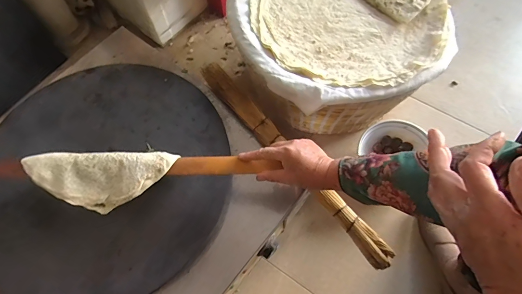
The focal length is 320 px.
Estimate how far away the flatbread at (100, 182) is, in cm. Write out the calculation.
Endpoints: (20, 162), (175, 162)
Actual span: about 26.4 cm
Span in the image = 175 - 20 = 155 px
Distance from the camera = focal length * actual span / span in the image = 320 * 26.4 / 155 = 54.5 cm
